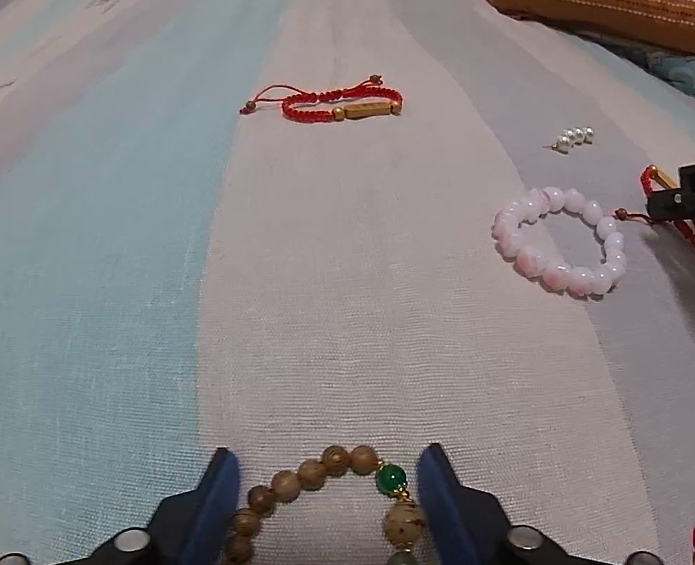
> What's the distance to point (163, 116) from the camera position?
244 mm
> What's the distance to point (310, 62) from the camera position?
318 mm
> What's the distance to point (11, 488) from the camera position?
96 mm
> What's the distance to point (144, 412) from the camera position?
118 mm
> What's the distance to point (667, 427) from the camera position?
125 mm
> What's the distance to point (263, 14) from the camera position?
456 mm
